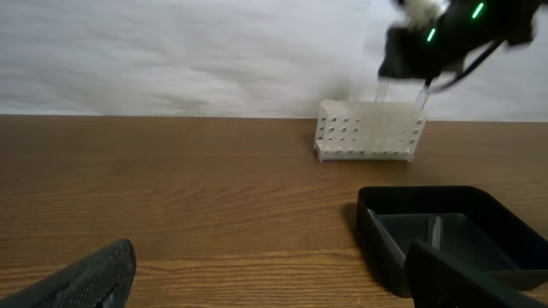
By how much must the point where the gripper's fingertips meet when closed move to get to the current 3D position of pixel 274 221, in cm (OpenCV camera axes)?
(0.7, 4.9, 25.6)

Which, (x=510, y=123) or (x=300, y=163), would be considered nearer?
(x=300, y=163)

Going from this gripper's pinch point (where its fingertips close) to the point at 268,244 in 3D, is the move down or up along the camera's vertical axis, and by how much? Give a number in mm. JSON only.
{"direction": "down", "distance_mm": 68}

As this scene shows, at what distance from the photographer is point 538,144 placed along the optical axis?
0.619 m

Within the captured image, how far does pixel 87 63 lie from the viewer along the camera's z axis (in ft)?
1.792

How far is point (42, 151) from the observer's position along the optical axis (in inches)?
18.08

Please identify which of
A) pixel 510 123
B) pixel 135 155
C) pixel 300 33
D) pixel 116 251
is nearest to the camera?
pixel 116 251

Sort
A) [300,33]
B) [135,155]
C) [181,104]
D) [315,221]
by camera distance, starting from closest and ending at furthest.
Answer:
[315,221], [135,155], [300,33], [181,104]

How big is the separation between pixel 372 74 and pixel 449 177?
0.900 ft

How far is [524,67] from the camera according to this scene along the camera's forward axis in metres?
0.652

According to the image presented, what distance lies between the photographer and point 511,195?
0.442 m

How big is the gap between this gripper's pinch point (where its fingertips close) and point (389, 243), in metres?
0.231

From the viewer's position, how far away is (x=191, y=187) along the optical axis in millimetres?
402

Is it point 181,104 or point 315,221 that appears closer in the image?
point 315,221

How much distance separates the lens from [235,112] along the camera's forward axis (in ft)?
2.067

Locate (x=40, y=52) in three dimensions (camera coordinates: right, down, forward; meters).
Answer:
(-0.439, -0.197, 0.528)

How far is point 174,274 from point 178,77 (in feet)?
1.381

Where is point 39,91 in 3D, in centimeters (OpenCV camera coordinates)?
(-47.0, -13.1, 56.2)

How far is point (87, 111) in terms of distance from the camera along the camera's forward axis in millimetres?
594

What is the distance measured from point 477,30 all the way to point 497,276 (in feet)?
0.795

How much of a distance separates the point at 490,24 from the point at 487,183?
12.37 inches

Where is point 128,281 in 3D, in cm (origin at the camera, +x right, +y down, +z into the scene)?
(-4.9, 4.4, 9.5)

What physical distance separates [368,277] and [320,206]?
0.116m

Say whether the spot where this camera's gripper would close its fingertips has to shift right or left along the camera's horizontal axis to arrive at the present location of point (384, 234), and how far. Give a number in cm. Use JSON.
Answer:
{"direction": "right", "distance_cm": 12.2}

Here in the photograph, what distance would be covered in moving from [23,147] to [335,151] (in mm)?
534

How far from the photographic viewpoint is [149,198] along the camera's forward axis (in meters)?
0.376

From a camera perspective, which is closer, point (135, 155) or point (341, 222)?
point (341, 222)
